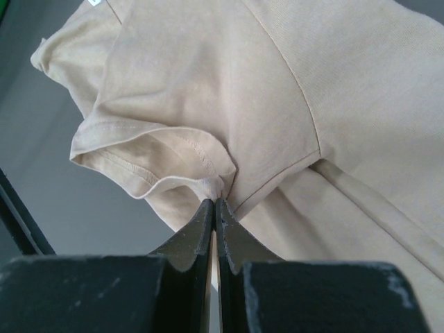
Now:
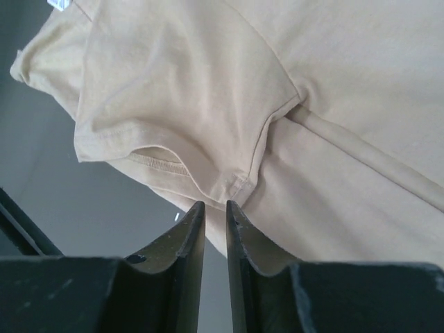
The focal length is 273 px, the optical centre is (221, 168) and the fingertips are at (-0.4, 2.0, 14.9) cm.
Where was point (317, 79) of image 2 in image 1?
[348, 135]
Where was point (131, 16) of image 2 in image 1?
[161, 23]
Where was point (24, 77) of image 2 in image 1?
[44, 66]
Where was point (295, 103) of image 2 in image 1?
[315, 159]
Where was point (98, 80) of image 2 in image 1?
[119, 85]
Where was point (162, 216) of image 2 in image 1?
[153, 233]
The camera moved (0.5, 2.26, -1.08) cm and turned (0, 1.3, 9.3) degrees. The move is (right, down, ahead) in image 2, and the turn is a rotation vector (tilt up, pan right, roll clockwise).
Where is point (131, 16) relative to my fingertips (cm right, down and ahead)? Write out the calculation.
Match in image 1: (161, 23)
Lens distortion: small, but there's too little parallax to triangulate reliably
Depth ~ 22.9 cm
Right of the camera ~ -7.7 cm
Down from the camera ~ -13.0 cm
From the fingertips = (right, down, depth) - fingertips = (-7.7, -13.0, 22.9) - (-0.4, 2.0, 14.9) = (-7.3, -15.0, 8.0) cm
Between the fingers? no
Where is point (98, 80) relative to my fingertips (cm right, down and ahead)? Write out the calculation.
Match in image 1: (119, 85)
Lens distortion: small
Without the rotation = (119, 85) rotated by (0, -1.3, -9.3) degrees = (100, 102)
Shift in y = 102 - 80 = 22 px
Pixels from centre = 102 - 168 = -66 px
Depth = (focal length * move down - pixels from centre * move ahead) / shift = (273 * 2.26 - (-66) * (-1.08)) / 22 = (616.98 - 71.28) / 22 = 545.7 / 22 = 24.8 cm
Right of the camera ~ -11.3 cm
Down from the camera ~ -8.2 cm
From the fingertips = (right, down, depth) - fingertips = (-11.3, -8.2, 24.8) - (-0.4, 2.0, 14.9) = (-10.9, -10.2, 9.9) cm
Between the fingers? no
